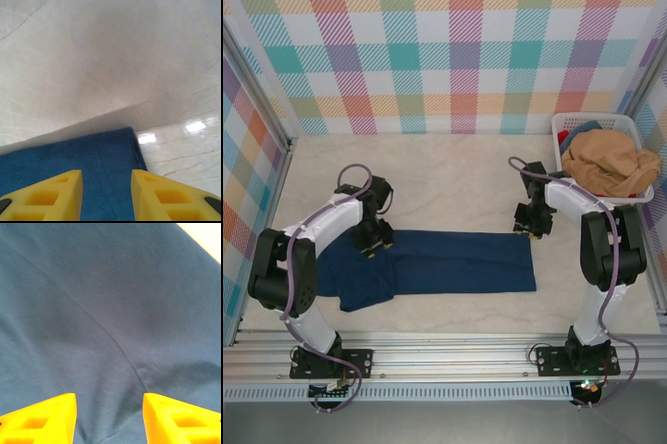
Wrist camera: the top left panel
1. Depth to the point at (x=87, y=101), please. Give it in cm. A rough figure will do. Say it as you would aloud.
eleven centimetres
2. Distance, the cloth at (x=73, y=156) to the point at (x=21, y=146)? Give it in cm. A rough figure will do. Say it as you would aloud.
four centimetres
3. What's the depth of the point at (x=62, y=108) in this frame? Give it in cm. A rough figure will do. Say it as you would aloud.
eleven centimetres
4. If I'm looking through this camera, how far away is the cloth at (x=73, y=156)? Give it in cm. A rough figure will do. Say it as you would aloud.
twelve centimetres
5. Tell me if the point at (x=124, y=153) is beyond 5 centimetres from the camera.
yes
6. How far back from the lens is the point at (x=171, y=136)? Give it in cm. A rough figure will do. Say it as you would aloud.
eleven centimetres
